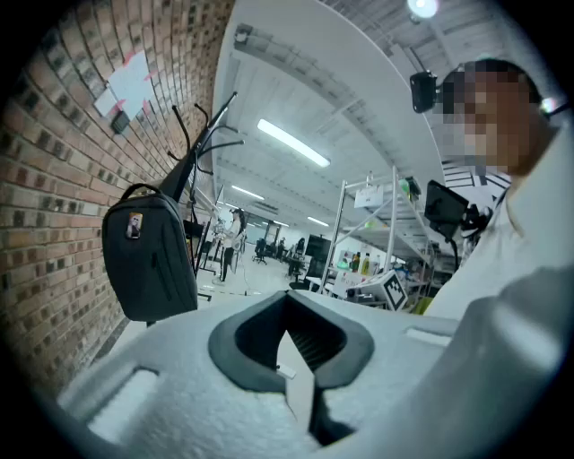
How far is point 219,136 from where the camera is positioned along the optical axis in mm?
2205

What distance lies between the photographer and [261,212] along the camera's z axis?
4.538m

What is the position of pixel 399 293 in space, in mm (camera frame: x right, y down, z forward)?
(214, 125, 200)

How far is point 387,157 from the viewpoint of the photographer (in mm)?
1738

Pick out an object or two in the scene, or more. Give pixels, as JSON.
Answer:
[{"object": "bag", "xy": [148, 261]}]

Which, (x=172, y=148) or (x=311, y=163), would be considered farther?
(x=311, y=163)

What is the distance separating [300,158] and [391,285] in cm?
290.6

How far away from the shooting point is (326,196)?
4.073m

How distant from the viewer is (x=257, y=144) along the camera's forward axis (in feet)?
8.092

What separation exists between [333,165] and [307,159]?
21.66 inches

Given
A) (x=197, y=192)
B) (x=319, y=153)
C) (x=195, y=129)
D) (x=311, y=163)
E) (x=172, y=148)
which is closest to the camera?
(x=197, y=192)

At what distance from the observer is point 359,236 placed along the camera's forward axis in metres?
1.352

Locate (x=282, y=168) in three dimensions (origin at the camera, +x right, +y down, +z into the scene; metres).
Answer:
(-0.131, -1.492, 3.184)

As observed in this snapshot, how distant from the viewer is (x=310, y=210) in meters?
4.610

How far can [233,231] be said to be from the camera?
101.03 inches

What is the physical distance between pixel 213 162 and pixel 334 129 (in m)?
2.626

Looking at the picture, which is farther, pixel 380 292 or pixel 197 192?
pixel 197 192

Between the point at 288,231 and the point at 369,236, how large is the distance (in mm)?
3725
